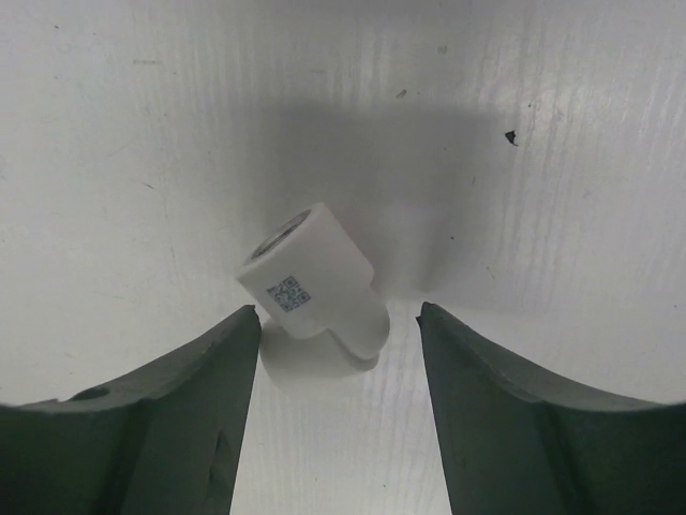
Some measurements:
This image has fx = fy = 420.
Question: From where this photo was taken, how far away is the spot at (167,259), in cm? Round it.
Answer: Roughly 17 cm.

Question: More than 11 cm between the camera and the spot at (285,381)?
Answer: yes

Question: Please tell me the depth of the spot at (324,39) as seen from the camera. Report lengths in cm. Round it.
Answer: Close to 13 cm.

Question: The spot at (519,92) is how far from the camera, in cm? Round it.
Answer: Around 12 cm.

